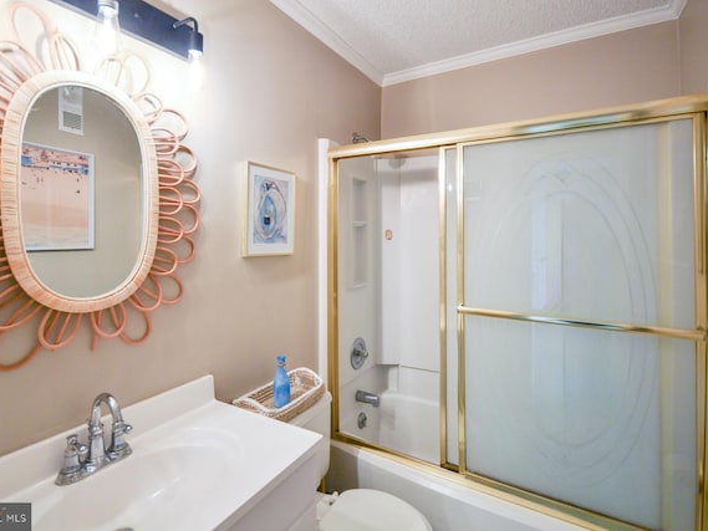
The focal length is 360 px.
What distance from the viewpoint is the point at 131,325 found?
107 centimetres

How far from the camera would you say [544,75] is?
2.04 metres

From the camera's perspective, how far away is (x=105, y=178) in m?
0.99

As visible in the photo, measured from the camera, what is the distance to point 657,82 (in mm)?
1824

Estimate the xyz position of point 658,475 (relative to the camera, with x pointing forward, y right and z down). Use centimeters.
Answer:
(134, 111, 76)

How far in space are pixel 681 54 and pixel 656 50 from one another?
11 cm

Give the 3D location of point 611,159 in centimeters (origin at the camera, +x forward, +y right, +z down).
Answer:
(136, 95, -39)

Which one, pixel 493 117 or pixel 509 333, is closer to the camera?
pixel 509 333

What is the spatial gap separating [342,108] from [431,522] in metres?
2.13

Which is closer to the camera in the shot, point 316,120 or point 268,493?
point 268,493

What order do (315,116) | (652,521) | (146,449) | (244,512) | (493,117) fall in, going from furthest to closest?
(493,117)
(315,116)
(652,521)
(146,449)
(244,512)

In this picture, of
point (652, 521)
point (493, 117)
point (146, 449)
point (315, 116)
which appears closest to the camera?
point (146, 449)

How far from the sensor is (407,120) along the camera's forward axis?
243 cm

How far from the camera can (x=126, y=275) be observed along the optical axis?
3.37 ft

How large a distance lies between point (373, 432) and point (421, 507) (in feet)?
1.91

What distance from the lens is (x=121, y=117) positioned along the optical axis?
1.01m

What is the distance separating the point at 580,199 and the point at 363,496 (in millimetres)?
1481

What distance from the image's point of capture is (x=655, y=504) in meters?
1.34

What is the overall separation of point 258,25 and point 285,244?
3.02 feet

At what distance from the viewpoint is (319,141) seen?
186 cm

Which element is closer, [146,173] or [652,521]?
[146,173]

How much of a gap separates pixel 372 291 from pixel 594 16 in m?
1.84

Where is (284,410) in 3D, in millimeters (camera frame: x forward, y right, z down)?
(1303, -257, 532)
